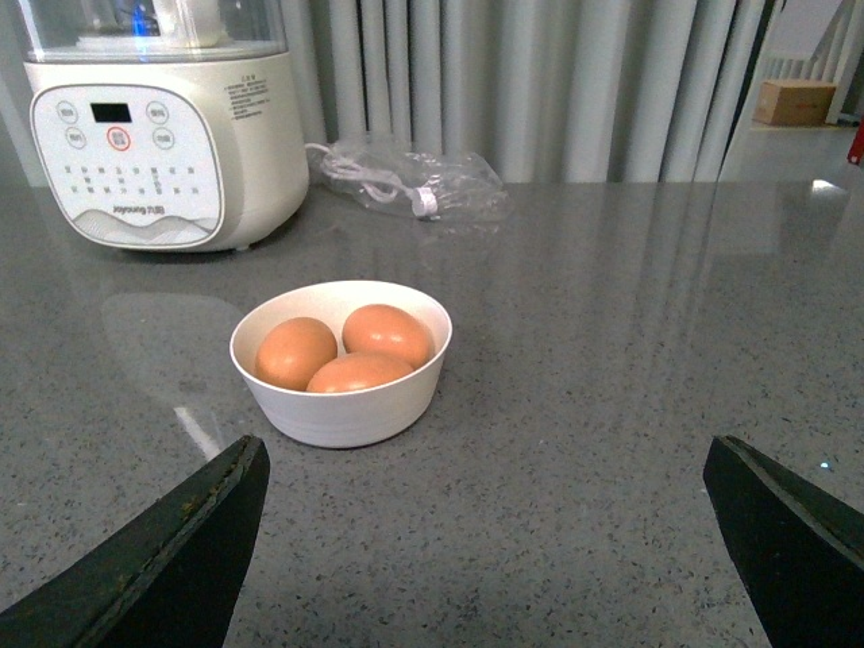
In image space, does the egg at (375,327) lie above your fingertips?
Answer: Yes.
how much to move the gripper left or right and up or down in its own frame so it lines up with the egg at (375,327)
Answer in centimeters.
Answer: Aligning the claw with the egg at (375,327) in the end effector's frame takes 4.1 cm to the left and 8.2 cm down.
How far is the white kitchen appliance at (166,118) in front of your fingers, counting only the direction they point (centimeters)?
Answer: 35.8 cm ahead.
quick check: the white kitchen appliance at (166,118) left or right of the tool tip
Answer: Left for the white kitchen appliance at (166,118).
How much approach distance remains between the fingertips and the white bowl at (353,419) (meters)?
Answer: Around 0.124 m forward.
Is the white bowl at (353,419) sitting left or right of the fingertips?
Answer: left
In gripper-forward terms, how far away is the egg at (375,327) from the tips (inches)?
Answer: 7.5 in along the approach axis.
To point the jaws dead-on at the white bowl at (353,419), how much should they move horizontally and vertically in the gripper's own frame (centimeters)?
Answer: It's 4.6 cm to the left and 9.4 cm down.
